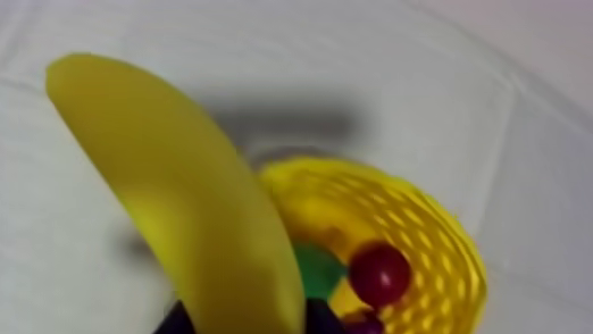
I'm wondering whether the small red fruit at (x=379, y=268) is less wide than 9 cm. Yes.
